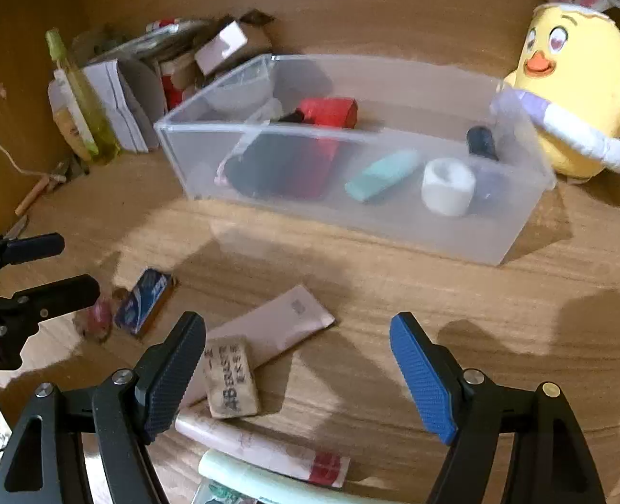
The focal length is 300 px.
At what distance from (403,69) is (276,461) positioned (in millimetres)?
303

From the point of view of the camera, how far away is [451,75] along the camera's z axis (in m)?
0.212

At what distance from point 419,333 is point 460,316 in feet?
0.235

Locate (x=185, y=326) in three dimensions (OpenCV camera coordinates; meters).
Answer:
(-0.044, 0.027, 0.097)

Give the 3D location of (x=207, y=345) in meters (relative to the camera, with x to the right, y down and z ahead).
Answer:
(-0.050, 0.047, 0.135)

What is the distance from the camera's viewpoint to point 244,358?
0.434ft

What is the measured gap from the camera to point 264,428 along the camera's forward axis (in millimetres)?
126

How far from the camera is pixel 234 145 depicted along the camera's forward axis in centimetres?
17.7

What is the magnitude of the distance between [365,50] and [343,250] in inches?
10.85

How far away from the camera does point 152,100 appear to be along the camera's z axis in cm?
28.9

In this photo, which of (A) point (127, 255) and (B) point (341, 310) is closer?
(B) point (341, 310)

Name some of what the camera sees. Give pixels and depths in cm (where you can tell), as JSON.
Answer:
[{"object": "worn eraser", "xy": [232, 376], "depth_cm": 12.9}, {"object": "mint tube", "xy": [315, 496]}, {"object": "pale pink tube", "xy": [277, 321], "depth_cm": 15.9}]

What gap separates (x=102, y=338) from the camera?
0.164m

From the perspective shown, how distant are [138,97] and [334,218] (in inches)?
10.95

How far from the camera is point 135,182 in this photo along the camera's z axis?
0.931 feet

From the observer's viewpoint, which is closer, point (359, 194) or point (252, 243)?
point (359, 194)

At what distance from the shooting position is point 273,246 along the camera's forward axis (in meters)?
0.201

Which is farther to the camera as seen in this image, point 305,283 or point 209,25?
point 209,25
